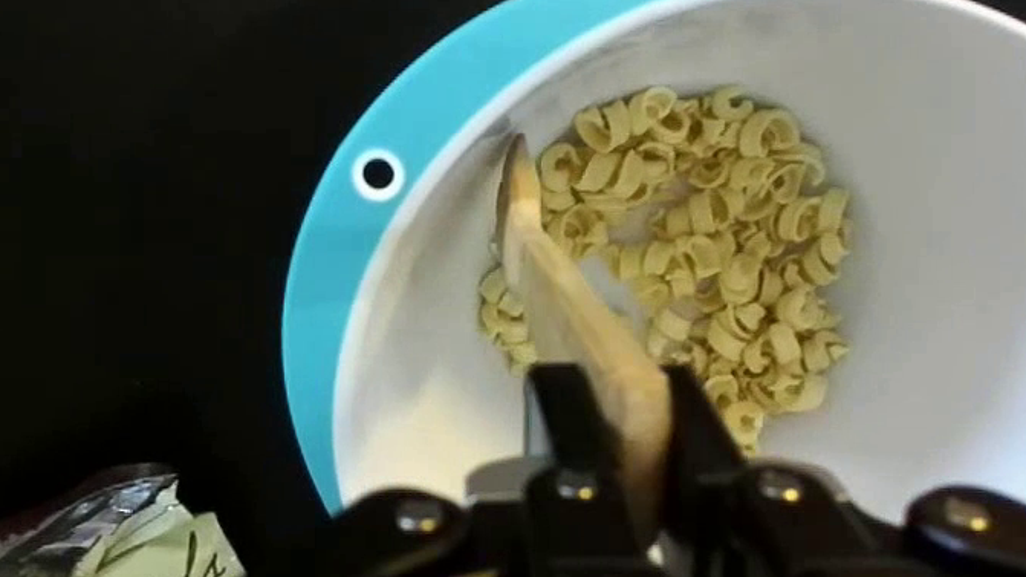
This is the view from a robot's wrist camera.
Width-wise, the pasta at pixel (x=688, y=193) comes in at 10.0 cm.
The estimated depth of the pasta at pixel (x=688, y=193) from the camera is 48.7 cm.
